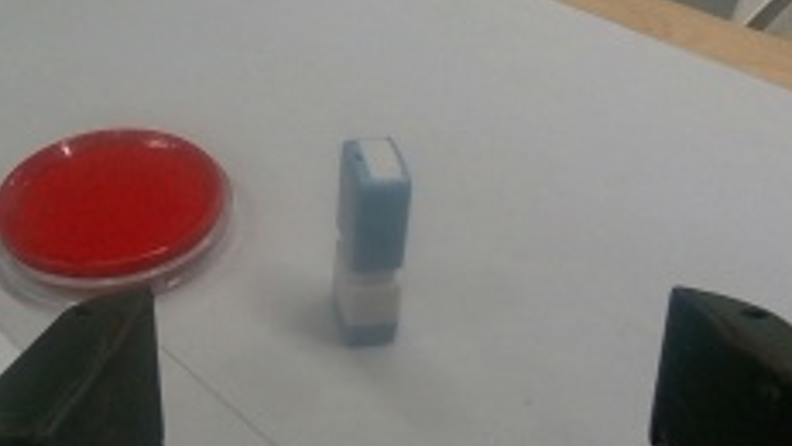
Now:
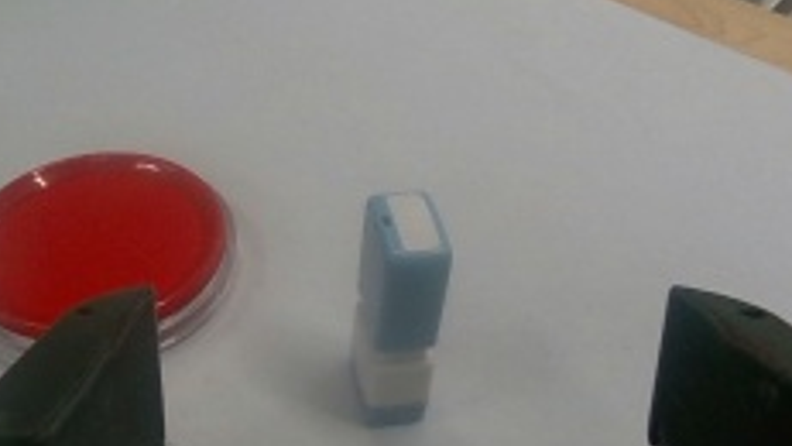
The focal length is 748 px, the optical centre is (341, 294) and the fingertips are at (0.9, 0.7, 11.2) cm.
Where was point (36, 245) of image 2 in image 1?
[59, 204]
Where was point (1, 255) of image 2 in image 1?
[30, 213]
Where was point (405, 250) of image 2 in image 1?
[373, 178]
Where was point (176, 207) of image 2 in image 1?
[181, 174]
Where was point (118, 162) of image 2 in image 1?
[131, 137]
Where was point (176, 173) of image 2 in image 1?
[182, 146]
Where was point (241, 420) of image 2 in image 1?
[239, 343]
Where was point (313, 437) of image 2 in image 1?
[300, 357]
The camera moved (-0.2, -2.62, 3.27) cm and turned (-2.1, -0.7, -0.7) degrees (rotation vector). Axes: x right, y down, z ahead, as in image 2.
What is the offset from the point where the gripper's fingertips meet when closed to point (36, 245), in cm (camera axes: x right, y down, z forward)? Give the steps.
Match in image 1: (59, 204)
Lens distortion: small
Corrected for the turn = (59, 204) rotated by (2.1, 0.7, 0.7) degrees = (69, 173)
Disparity in y = 173 - 245 = -72 px
Pixels from centre = 173 - 294 = -121 px
Depth = (focal length * move down - pixels from centre * move ahead) / disparity = (748 * (-2.62) - (-121) * 3.27) / (-72) = (-1959.76 - (-395.67)) / (-72) = -1564.09 / (-72) = 21.7 cm
Right of the camera = (x - centre x) * depth / focal length = (36 - 341) * 21.7 / 748 = -8.8 cm
Down from the camera = (y - centre y) * depth / focal length = (245 - 294) * 21.7 / 748 = -1.4 cm
From the fingertips = (right, down, depth) - fingertips = (-8.8, -1.4, 21.7) - (0.9, 0.7, 11.2) = (-9.7, -2.1, 10.5) cm
Would closing now pinch that exact spot? no
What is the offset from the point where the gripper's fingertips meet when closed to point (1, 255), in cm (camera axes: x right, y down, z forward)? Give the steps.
Match in image 1: (30, 213)
Lens distortion: small
Corrected for the turn = (30, 213) rotated by (2.1, 0.7, 0.7) degrees = (40, 182)
Disparity in y = 182 - 255 = -73 px
Pixels from centre = 182 - 294 = -112 px
Depth = (focal length * move down - pixels from centre * move ahead) / disparity = (748 * (-2.62) - (-112) * 3.27) / (-73) = (-1959.76 - (-366.24)) / (-73) = -1593.52 / (-73) = 21.8 cm
Right of the camera = (x - centre x) * depth / focal length = (1 - 341) * 21.8 / 748 = -9.9 cm
Down from the camera = (y - centre y) * depth / focal length = (255 - 294) * 21.8 / 748 = -1.1 cm
From the fingertips = (right, down, depth) - fingertips = (-9.9, -1.1, 21.8) - (0.9, 0.7, 11.2) = (-10.8, -1.8, 10.6) cm
Would closing now pinch that exact spot? no
